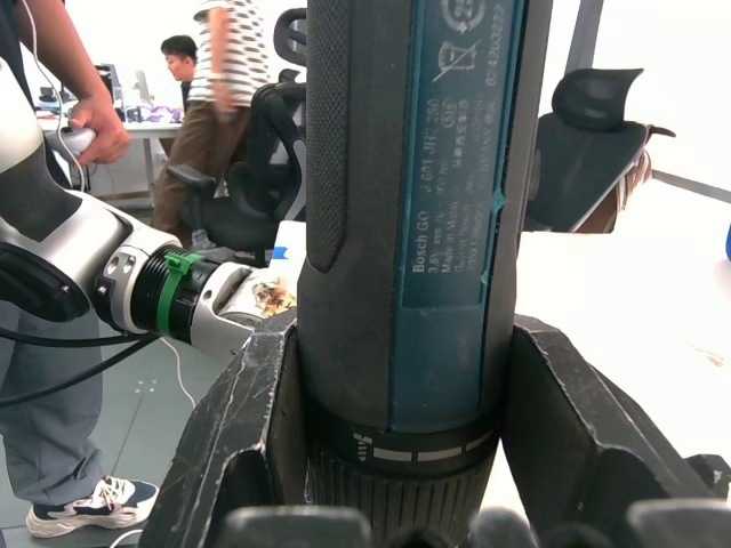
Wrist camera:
measured depth of the point at (31, 265)	237 millimetres
nearer to lens (the point at (86, 484) / the point at (3, 190))	The point at (3, 190)
sensor-to-point at (340, 256) distance	65 millimetres
